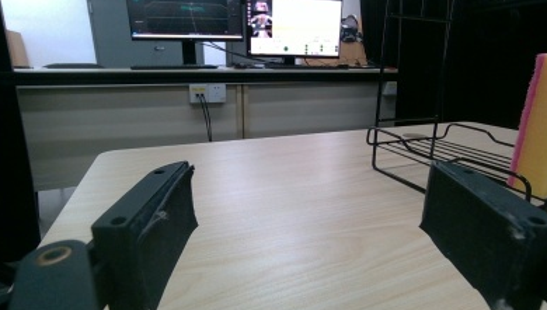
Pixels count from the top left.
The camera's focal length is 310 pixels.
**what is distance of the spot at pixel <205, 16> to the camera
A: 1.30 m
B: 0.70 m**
A: 1.30 m

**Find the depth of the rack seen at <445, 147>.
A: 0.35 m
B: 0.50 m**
B: 0.50 m

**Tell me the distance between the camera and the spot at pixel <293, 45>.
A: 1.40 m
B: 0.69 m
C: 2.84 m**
A: 1.40 m

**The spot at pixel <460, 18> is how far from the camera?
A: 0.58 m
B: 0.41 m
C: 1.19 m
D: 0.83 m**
C: 1.19 m

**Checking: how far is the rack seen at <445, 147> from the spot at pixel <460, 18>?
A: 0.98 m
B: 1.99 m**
A: 0.98 m

